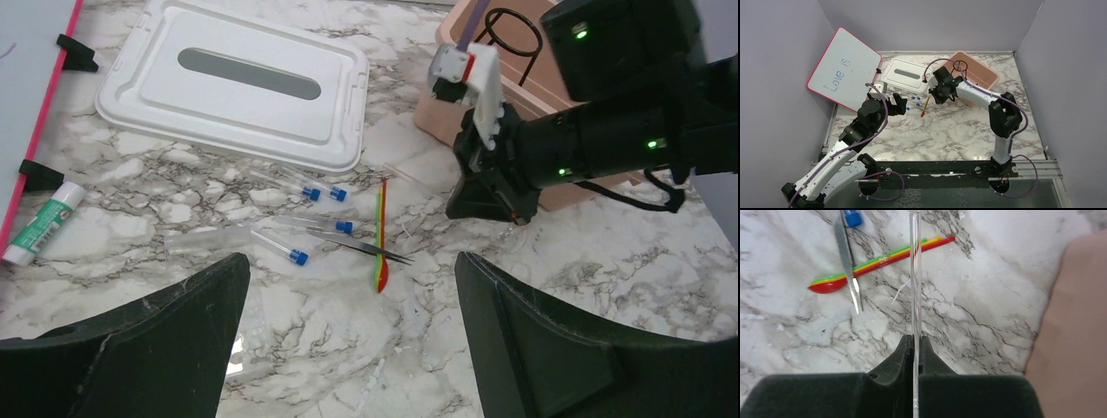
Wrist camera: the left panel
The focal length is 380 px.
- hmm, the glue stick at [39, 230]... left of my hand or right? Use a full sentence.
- Relative to the gripper, the glue stick at [39, 230] is on the left.
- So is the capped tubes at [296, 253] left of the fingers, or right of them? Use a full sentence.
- Horizontally, the capped tubes at [296, 253] is offset from the gripper to the left.
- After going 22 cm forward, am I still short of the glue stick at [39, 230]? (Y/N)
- N
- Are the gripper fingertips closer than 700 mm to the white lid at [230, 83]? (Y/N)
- Y
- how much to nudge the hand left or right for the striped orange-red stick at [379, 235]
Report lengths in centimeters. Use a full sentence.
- The arm's lateral step to align the jaws with the striped orange-red stick at [379, 235] is 1.7 cm right.
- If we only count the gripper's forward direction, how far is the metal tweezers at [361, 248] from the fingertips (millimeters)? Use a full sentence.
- Measured along the approach axis, the fingertips are short of the metal tweezers at [361, 248] by 158 mm.
